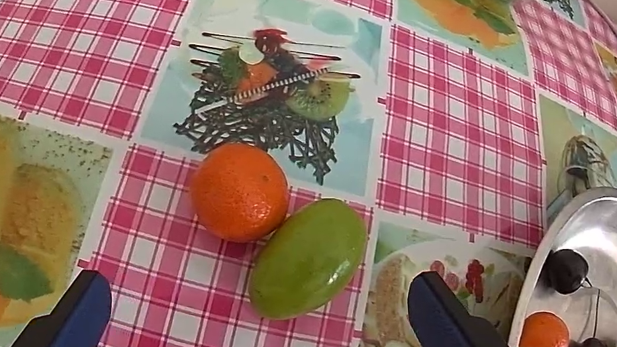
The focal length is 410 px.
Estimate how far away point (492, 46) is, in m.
0.25
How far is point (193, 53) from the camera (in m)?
0.21
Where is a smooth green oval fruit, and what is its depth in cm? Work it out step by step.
Location: (308, 261)
Edge pixels: (260, 314), (354, 210)
Apparent span = √((354 - 260)² + (314 - 210)²) = 140 px
Physical span ≈ 5.5 cm
Distance = focal length · physical span / apparent span = 410 · 5.5 / 140 = 16.1 cm
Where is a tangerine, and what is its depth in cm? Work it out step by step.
Location: (238, 186)
Edge pixels: (228, 144), (252, 240)
Apparent span = √((252 - 228)² + (240 - 144)²) = 99 px
Physical span ≈ 3.9 cm
Distance = focal length · physical span / apparent span = 410 · 3.9 / 99 = 16.2 cm
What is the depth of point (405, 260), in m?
0.19
